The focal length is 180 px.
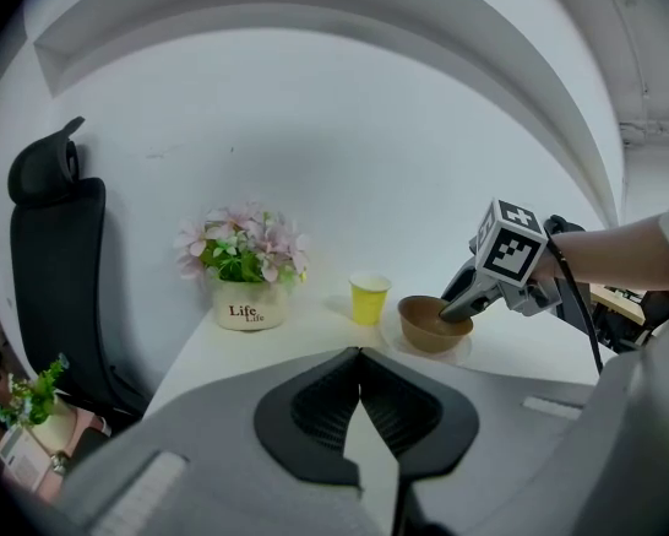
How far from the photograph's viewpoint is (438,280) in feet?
1.49

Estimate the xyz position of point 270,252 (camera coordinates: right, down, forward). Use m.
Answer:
(-0.081, -0.020, 0.229)

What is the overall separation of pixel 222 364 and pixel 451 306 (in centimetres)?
33.6

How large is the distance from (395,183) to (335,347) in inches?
13.22

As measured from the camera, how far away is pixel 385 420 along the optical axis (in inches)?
3.20

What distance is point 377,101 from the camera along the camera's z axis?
28.7 centimetres

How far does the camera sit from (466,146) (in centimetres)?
34.0

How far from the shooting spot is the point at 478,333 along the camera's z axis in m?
0.29

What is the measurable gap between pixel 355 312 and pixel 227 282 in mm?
208

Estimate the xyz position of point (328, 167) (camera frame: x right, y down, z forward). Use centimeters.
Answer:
(-1.4, -19.2, 32.6)

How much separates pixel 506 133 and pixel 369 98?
18.07 inches

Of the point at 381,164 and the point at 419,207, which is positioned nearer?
the point at 381,164

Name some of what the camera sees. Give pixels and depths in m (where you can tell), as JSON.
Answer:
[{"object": "flower pot", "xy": [246, 279], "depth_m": 0.252}, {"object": "white saucer", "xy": [468, 346], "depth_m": 0.253}, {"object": "black chair", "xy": [53, 265]}, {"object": "brown bowl", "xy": [429, 320], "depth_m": 0.282}, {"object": "yellow paper cup", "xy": [369, 298], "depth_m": 0.291}]

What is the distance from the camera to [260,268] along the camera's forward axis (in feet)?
0.75

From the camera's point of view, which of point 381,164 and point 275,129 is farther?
point 381,164

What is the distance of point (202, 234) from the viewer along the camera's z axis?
219 mm

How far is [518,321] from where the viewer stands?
0.987ft

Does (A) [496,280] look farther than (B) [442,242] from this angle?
No
